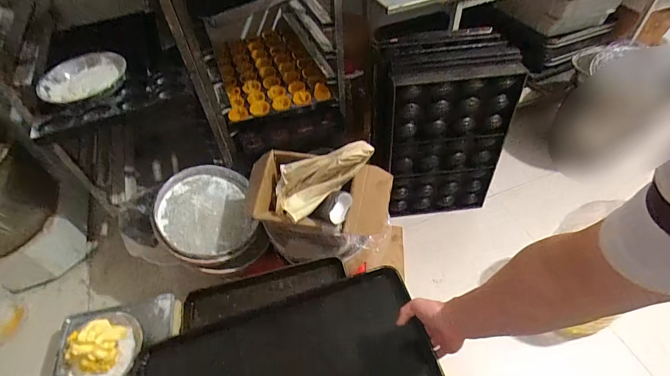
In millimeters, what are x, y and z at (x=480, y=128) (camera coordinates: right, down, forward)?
(488, -200, 1224)

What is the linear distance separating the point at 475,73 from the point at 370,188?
520mm

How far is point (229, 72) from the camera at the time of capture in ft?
4.579

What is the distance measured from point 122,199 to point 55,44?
56.8cm

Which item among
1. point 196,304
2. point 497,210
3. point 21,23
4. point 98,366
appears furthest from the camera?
point 497,210

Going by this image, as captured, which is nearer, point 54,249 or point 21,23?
point 21,23

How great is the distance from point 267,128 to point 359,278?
0.715 metres

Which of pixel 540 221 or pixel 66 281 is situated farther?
pixel 540 221

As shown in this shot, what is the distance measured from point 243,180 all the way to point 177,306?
1.484 feet

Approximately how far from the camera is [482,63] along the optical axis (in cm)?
113.6

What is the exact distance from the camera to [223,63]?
1.366m

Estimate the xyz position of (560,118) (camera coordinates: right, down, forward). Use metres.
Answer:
(1.075, -0.331, 1.742)

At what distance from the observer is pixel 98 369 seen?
1023 mm

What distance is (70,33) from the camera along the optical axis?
120.1 centimetres

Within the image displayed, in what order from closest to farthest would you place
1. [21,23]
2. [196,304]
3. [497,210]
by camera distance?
[196,304] < [21,23] < [497,210]

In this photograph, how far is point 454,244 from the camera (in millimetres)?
1561

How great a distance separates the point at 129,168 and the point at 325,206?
1.138 metres

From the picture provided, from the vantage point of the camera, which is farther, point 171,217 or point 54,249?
point 54,249

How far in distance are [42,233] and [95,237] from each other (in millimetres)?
242

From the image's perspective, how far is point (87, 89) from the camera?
0.970 m

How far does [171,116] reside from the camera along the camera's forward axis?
1.381 meters

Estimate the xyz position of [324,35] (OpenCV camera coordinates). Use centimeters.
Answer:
(-3.7, -53.3, 127.1)

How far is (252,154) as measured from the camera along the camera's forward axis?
1.372m
